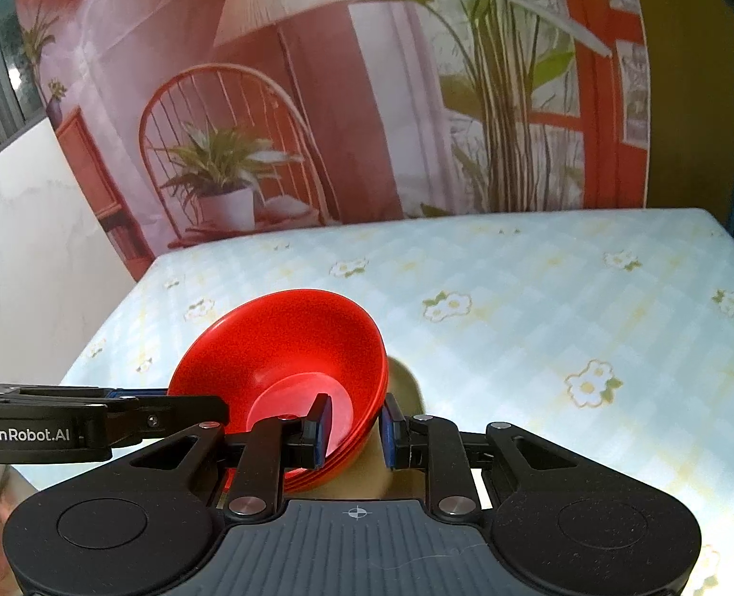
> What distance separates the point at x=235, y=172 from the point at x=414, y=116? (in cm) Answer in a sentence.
From the point at x=235, y=172 to the point at x=414, y=116 it is 33.4 cm.
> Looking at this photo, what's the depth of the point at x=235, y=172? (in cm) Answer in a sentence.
The camera's distance to the point at x=235, y=172 comes out to 59.4 cm.
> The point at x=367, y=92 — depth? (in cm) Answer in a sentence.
The camera's distance to the point at x=367, y=92 comes out to 44.7 cm.
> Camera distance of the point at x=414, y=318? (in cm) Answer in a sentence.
The estimated depth of the point at x=414, y=318 from the camera is 32.5 cm.
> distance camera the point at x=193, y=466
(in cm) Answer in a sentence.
The point at x=193, y=466 is at a depth of 6.4 cm.
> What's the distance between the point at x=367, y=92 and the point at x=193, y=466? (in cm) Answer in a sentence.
From the point at x=367, y=92 to the point at x=193, y=466 it is 50.6 cm.
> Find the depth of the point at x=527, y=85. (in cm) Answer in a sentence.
The distance between the lens and the point at x=527, y=85 is 37.0 cm.
